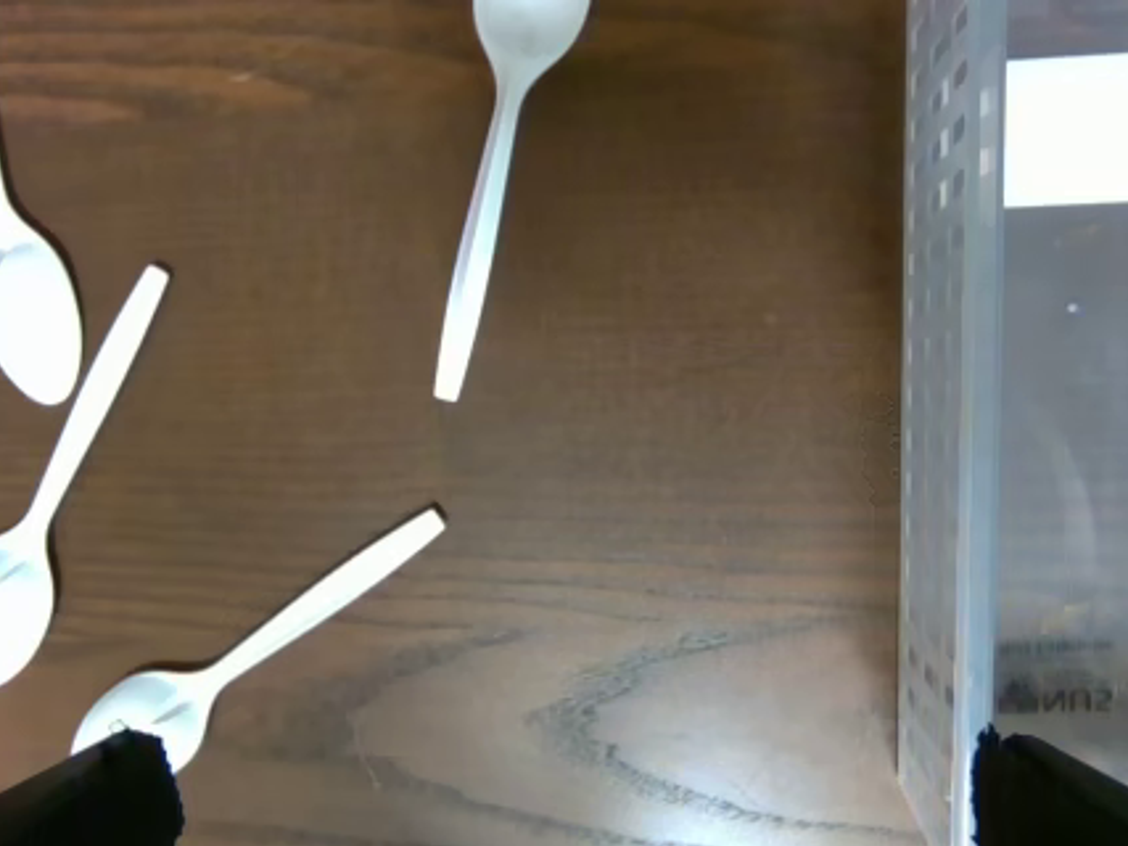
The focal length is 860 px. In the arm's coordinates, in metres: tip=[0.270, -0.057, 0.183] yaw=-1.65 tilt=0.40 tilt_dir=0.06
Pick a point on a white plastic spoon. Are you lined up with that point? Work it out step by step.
White plastic spoon: at (3, 590)
Where the gripper would land: (596, 545)
Error right in the image ≈ -0.212 m
Error up in the image ≈ -0.020 m
Image right, in the arm's axes = (cos(yaw), sin(yaw)) = (cos(-1.65), sin(-1.65)) = (-0.079, -0.997)
Image up, in the arm's axes = (-sin(yaw), cos(yaw)) = (0.997, -0.079)
Move = error right · image right + error up · image up = -0.212 · (-0.079, -0.997) + (-0.020) · (0.997, -0.079) = (-0.003, 0.213) m
New position = tip + move = (0.270, -0.057) + (-0.003, 0.213) = (0.267, 0.156) m
Distance to move = √((-0.003)² + 0.213²) = 0.213 m
Lined up (within 0.02 m)? 0.213 ≥ 0.02, so no
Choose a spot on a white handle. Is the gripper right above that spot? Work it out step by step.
White handle: at (101, 382)
Where the gripper would land: (596, 545)
Error right in the image ≈ -0.173 m
Error up in the image ≈ 0.054 m
Image right, in the arm's axes = (cos(yaw), sin(yaw)) = (cos(-1.65), sin(-1.65)) = (-0.079, -0.997)
Image up, in the arm's axes = (-sin(yaw), cos(yaw)) = (0.997, -0.079)
Move = error right · image right + error up · image up = -0.173 · (-0.079, -0.997) + 0.054 · (0.997, -0.079) = (0.068, 0.168) m
New position = tip + move = (0.270, -0.057) + (0.068, 0.168) = (0.338, 0.111) m
Distance to move = √(0.068² + 0.168²) = 0.181 m
Lined up (within 0.02 m)? 0.181 ≥ 0.02, so no
